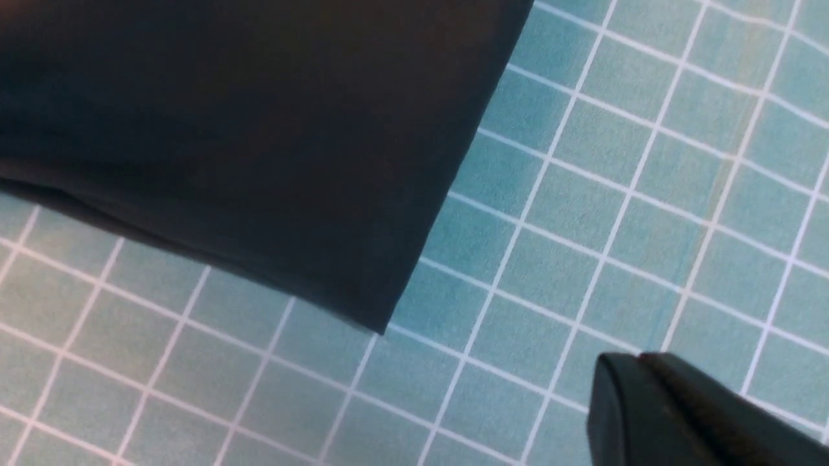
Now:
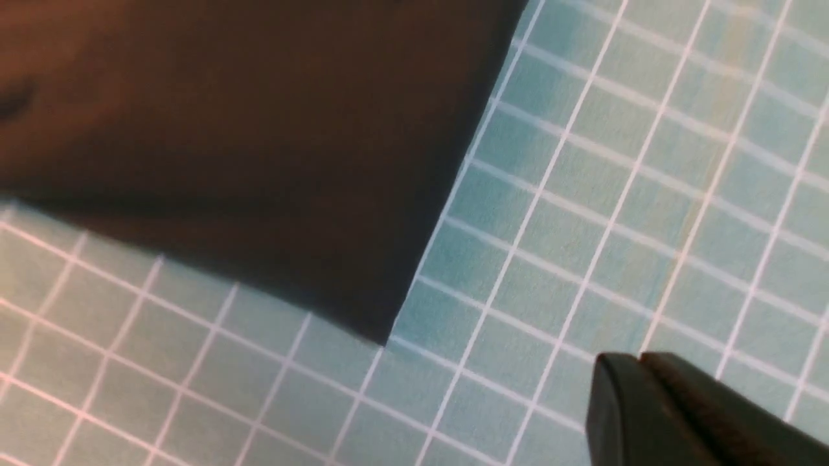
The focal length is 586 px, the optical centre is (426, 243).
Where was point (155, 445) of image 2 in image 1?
[118, 454]
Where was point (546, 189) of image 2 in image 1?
[556, 156]
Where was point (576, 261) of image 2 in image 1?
[593, 233]
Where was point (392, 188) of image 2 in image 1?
[382, 155]
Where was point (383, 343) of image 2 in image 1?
[381, 332]
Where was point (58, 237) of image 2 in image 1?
[4, 222]
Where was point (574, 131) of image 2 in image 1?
[585, 90]
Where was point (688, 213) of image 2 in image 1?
[716, 176]
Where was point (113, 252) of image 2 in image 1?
[65, 235]
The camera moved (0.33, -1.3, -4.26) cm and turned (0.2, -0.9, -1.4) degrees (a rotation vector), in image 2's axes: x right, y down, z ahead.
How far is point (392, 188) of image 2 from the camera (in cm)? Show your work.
Match in image 1: (382, 155)
Lens distortion: small
Corrected for the turn = (382, 155) rotated by (-0.2, 0.9, 1.4) degrees = (393, 156)
Disparity in y = 156 − 188 = -32 px
Pixels from centre = 156 − 243 = -87 px
Depth = (focal length × move down − pixels from centre × move ahead) / disparity = (586 × (-1.3) − (-87) × (-4.26)) / (-32) = (-761.8 − 370.62) / (-32) = -1132.42 / (-32) = 35.4 cm
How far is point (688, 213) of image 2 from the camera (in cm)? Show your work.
Match in image 1: (716, 176)
Lens distortion: small
Corrected for the turn = (716, 176) rotated by (-0.2, 0.9, 1.4) degrees = (729, 185)
Disparity in x = 729 − 688 = 41 px
Pixels from centre = 729 − 426 = 303 px
Depth = (focal length × move right − pixels from centre × move ahead) / disparity = (586 × 0.33 − 303 × (-4.26)) / 41 = (193.38 − (-1290.78)) / 41 = 1484.16 / 41 = 36.2 cm
